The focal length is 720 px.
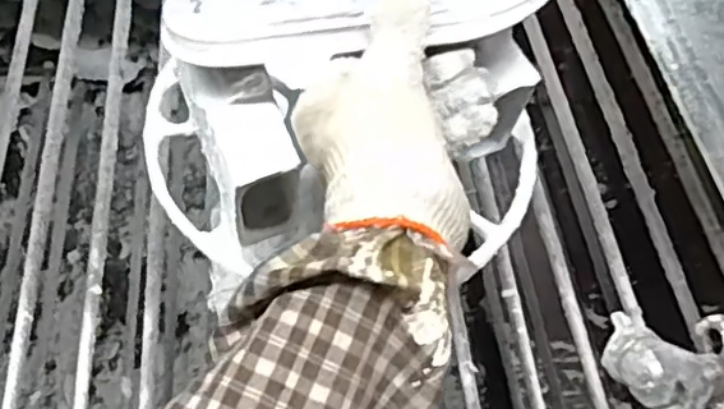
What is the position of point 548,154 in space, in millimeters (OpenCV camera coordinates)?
(335, -91, 1340)

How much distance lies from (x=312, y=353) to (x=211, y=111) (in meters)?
0.176

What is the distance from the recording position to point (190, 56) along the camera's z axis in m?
0.394

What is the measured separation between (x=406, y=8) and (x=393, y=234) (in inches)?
4.80

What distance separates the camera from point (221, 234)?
473 mm

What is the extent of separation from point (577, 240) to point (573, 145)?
1.126 feet

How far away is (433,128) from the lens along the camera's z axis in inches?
13.41

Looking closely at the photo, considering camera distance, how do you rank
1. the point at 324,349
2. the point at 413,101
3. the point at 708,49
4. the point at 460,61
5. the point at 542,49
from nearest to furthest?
the point at 324,349 < the point at 413,101 < the point at 460,61 < the point at 708,49 < the point at 542,49

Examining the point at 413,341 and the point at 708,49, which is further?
the point at 708,49

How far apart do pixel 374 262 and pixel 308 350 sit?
1.87 inches

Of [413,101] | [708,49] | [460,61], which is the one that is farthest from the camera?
[708,49]

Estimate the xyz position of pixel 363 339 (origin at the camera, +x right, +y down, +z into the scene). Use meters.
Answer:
(0.000, 0.058, 0.315)

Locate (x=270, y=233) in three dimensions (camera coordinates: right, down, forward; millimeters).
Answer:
(-59, 18, 460)

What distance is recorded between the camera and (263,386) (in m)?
0.301

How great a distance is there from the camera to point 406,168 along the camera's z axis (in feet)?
1.087

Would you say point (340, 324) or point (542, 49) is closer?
point (340, 324)

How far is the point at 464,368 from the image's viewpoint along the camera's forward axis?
757 millimetres

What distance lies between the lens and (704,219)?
891 millimetres

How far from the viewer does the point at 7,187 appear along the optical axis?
1.291 meters

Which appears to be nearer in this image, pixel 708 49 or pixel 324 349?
pixel 324 349

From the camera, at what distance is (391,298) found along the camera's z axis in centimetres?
32.1

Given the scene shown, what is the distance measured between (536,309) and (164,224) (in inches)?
25.52

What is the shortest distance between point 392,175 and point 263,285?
76mm
